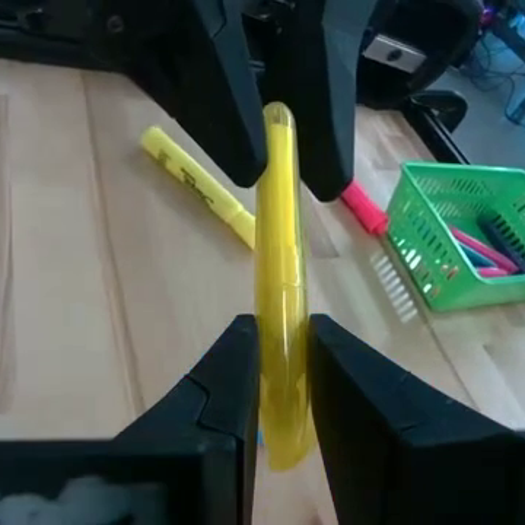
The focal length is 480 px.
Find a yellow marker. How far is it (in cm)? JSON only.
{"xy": [282, 312], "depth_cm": 10.5}
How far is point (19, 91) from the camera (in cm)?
34.8
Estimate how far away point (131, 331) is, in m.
0.260
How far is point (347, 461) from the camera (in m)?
0.078
